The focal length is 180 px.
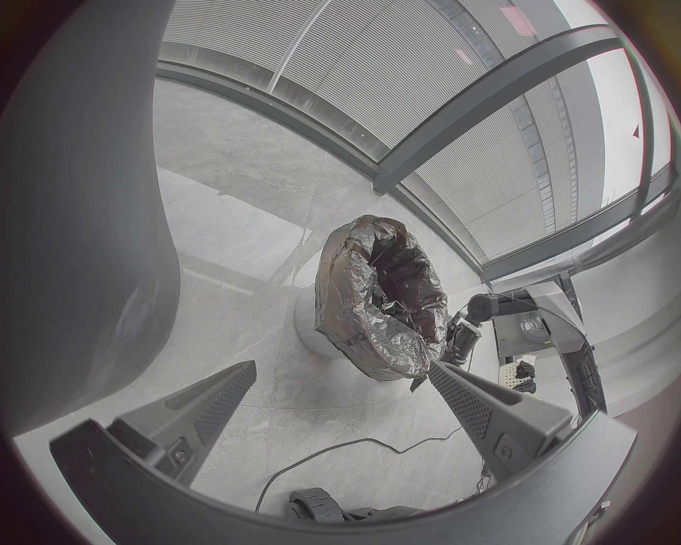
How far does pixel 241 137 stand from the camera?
1.538 ft

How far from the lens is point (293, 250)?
457 millimetres

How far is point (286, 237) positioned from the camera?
45.6cm

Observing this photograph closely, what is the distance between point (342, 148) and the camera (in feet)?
2.409

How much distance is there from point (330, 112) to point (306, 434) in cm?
112.3

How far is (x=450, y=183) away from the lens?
907mm

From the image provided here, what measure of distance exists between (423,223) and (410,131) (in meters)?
0.536

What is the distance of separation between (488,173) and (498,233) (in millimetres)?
630

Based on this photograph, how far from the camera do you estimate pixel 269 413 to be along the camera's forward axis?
0.292 m

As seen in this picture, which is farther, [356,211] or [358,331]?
[356,211]

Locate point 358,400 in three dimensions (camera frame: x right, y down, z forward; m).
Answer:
(0.044, 0.323, 0.410)

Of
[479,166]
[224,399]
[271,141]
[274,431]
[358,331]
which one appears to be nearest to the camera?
[224,399]

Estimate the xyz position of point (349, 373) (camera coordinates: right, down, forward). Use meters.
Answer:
(0.023, 0.251, 0.426)

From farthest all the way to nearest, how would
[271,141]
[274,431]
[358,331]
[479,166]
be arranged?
1. [479,166]
2. [271,141]
3. [274,431]
4. [358,331]

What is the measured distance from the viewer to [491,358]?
1154 mm

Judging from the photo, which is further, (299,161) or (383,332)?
(299,161)

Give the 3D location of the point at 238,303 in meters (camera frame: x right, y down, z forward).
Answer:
(-0.206, 0.061, 0.339)

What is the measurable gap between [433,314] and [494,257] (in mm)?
1779

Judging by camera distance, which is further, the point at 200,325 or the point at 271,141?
the point at 271,141

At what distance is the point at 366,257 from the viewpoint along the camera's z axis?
0.230 meters

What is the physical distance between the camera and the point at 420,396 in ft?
1.764

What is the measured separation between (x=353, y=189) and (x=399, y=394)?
768 millimetres

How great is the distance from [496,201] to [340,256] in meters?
1.310
